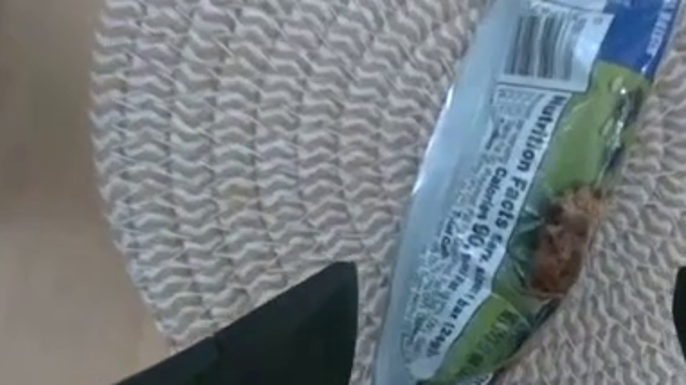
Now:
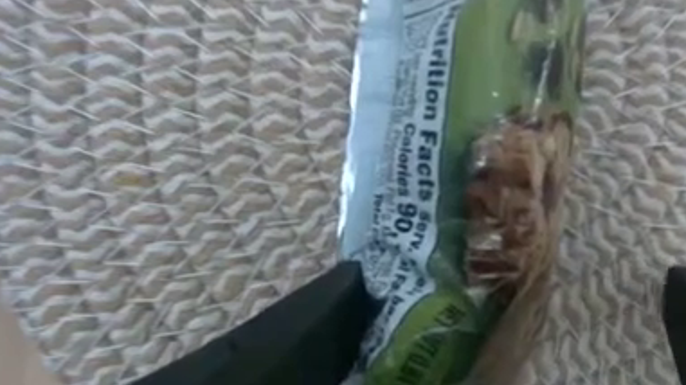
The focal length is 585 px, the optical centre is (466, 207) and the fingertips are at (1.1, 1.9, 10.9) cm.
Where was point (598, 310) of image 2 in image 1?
[591, 327]
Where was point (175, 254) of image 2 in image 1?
[268, 253]
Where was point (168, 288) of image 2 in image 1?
[259, 279]
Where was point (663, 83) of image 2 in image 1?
[658, 156]
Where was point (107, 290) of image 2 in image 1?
[212, 275]
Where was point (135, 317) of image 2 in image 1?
[232, 299]
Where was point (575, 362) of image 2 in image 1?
[569, 366]
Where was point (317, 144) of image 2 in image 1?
[388, 177]
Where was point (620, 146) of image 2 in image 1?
[620, 202]
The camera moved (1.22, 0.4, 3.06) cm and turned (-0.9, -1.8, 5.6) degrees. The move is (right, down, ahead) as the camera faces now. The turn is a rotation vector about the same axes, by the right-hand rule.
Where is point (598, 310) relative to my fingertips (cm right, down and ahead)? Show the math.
In image 1: (591, 327)
Lens distortion: small
Corrected for the turn = (591, 327) rotated by (0.9, 1.8, -5.6) degrees = (621, 305)
Disparity in x = 621 − 598 = 23 px
Pixels from centre = 621 − 466 = 155 px
Depth = (focal length × move right − pixels from centre × move ahead) / disparity = (585 × 1.22 − 155 × 3.06) / 23 = (713.7 − 474.3) / 23 = 239.4 / 23 = 10.4 cm
Right of the camera = (x − centre x) × depth / focal length = (598 − 466) × 10.4 / 585 = 2.3 cm
Down from the camera = (y − centre y) × depth / focal length = (310 − 207) × 10.4 / 585 = 1.8 cm
From the fingertips = (right, down, depth) − fingertips = (2.3, 1.8, 10.4) − (1.1, 1.9, 10.9) = (1.2, -0.1, -0.5) cm
If I closed now, would that point be between the fingertips? yes
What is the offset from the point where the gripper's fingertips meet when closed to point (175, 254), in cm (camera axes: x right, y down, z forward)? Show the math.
In image 1: (268, 253)
Lens distortion: small
Corrected for the turn = (268, 253) rotated by (0.9, 1.8, -5.6) degrees = (293, 261)
Disparity in x = 293 − 175 = 118 px
Pixels from centre = 293 − 466 = -173 px
Depth = (focal length × move right − pixels from centre × move ahead) / disparity = (585 × 1.22 − (-173) × 3.06) / 118 = (713.7 − (-529.38)) / 118 = 1243.08 / 118 = 10.5 cm
Right of the camera = (x − centre x) × depth / focal length = (175 − 466) × 10.5 / 585 = -5.2 cm
Down from the camera = (y − centre y) × depth / focal length = (254 − 207) × 10.5 / 585 = 0.8 cm
From the fingertips = (right, down, depth) − fingertips = (-5.2, 0.8, 10.5) − (1.1, 1.9, 10.9) = (-6.3, -1.1, -0.4) cm
If I closed now, would that point be between the fingertips? no
